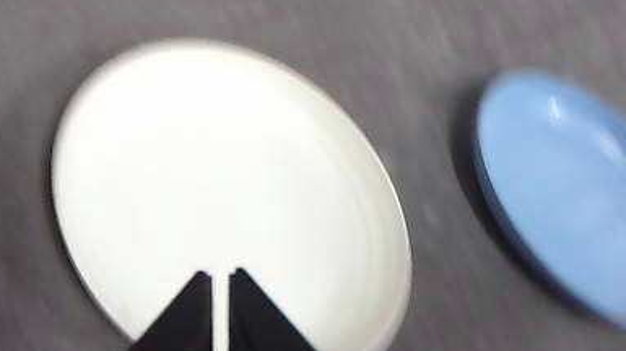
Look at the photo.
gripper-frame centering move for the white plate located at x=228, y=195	right by 0.002m, down by 0.115m
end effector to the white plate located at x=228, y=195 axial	0.263m
